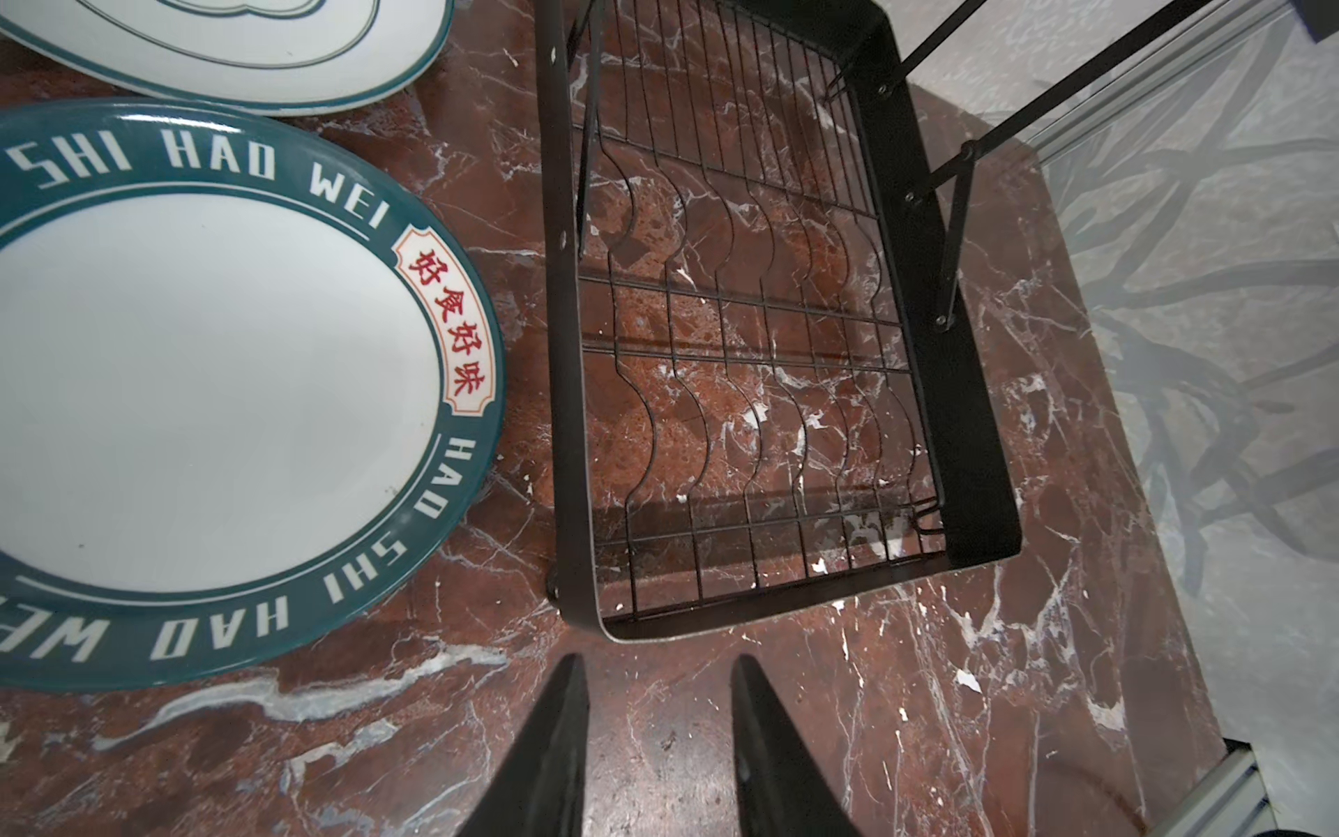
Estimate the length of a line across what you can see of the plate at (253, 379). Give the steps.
Physical size ≈ 19.9 cm
Edges: (252, 116), (252, 662)
Size in the image = 662 - 116 = 546 px
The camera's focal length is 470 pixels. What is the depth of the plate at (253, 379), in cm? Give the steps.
Depth = focal length · physical size / size in the image = 470 · 19.9 / 546 = 17.1 cm
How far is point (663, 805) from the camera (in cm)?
22.5
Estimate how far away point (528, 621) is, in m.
0.22
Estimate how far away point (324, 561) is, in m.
0.18
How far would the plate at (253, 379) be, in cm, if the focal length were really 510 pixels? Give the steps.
Depth = focal length · physical size / size in the image = 510 · 19.9 / 546 = 18.6 cm
